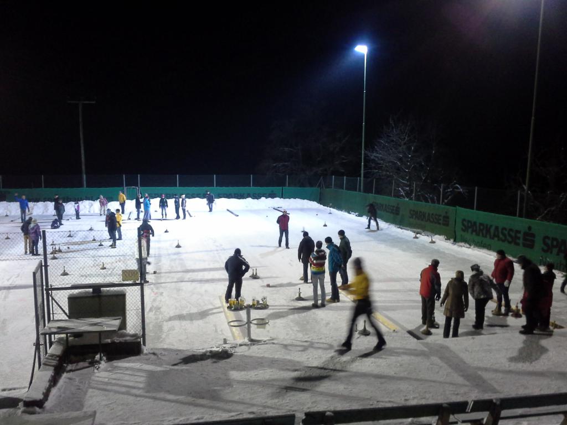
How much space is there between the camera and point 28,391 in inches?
235

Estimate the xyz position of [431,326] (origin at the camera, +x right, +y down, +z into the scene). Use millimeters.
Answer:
(3190, 2472, 10031)

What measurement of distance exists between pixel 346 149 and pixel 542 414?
51199 millimetres

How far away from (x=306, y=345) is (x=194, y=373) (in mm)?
2335

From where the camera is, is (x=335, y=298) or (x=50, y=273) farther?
(x=50, y=273)

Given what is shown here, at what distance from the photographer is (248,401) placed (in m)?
6.12

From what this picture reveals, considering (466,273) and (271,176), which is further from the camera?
(271,176)

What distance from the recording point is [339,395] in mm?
6250

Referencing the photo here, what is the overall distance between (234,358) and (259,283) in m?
6.33

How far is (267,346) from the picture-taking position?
859 cm

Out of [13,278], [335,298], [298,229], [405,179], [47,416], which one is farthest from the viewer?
[405,179]

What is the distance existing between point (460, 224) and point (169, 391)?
17.5m

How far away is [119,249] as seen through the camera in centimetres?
1981

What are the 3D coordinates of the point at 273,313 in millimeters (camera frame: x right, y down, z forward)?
(-250, 2465, 11320)

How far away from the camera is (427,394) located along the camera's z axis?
6273 mm

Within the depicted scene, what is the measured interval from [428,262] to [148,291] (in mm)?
10102

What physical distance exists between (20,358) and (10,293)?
16.8 ft

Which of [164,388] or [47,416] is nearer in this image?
[47,416]

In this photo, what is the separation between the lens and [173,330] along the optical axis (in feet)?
34.1

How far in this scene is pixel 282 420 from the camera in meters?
4.02

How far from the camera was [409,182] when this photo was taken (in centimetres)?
3591

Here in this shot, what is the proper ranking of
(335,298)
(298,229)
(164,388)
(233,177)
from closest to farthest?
1. (164,388)
2. (335,298)
3. (298,229)
4. (233,177)

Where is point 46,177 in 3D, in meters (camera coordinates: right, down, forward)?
(-22.67, -3.31, 44.34)
